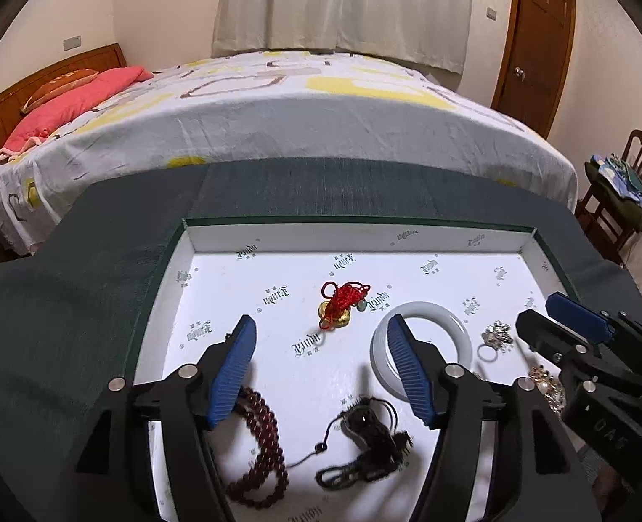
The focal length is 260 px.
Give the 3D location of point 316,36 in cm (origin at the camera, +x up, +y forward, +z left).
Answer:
(134.9, 113.2, 3.0)

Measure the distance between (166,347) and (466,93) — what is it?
7.152 ft

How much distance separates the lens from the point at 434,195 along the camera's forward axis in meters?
0.305

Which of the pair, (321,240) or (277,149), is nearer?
(321,240)

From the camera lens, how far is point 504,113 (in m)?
1.458

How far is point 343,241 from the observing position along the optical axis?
0.200 metres

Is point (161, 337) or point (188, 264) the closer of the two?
point (161, 337)

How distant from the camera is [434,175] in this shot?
0.343 m

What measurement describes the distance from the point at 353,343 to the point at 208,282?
0.113m

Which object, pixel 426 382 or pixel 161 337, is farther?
pixel 161 337

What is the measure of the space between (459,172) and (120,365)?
48.5 centimetres

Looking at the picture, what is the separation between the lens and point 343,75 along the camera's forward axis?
491 mm

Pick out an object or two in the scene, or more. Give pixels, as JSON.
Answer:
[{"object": "white bangle", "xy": [463, 337]}, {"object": "dark cord charm", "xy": [367, 443]}, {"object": "red bead strand", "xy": [263, 457]}]

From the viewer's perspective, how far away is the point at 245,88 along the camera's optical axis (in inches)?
15.06

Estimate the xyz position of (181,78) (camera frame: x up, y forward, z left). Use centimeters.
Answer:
(66.2, 66.7, 51.3)

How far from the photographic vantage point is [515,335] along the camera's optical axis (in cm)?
15.9

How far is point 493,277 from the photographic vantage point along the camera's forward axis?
7.75 inches

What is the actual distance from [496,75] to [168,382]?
2.339 metres
